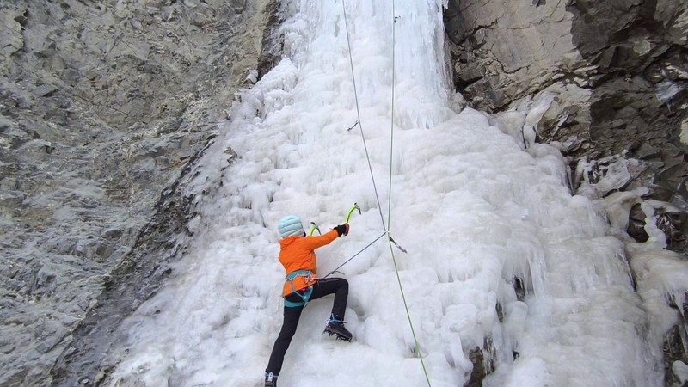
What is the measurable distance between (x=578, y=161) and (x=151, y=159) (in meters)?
5.68

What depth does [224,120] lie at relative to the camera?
258 inches

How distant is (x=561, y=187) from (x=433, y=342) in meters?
2.18

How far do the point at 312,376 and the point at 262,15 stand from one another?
628cm

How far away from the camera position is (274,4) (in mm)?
7867

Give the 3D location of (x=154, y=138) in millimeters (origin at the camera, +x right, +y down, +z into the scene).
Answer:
(-2898, -848, 7098)

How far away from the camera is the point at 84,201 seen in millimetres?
6449

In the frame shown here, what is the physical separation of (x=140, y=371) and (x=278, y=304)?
127 cm

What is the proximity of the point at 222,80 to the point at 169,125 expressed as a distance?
3.57 feet

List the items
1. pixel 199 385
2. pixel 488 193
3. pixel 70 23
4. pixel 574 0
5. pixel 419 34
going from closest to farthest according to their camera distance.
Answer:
pixel 199 385 → pixel 488 193 → pixel 574 0 → pixel 419 34 → pixel 70 23

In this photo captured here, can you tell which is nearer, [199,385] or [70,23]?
[199,385]

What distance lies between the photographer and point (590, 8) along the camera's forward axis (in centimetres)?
527

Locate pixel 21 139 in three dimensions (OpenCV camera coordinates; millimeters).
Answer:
(-4612, -768, 6633)

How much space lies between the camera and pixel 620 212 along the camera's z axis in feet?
14.2

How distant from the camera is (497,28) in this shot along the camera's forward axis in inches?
242

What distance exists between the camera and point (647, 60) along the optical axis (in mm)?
4891

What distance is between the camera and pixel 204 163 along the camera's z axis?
19.1 ft

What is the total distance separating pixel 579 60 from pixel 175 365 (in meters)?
5.27

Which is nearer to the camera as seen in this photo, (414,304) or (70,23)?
(414,304)

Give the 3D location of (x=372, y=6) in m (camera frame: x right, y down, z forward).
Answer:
(0.43, -2.78, 6.90)

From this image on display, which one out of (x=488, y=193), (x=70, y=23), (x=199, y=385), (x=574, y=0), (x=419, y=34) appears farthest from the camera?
(x=70, y=23)

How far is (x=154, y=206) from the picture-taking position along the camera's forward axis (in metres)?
6.36

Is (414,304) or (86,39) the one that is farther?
(86,39)
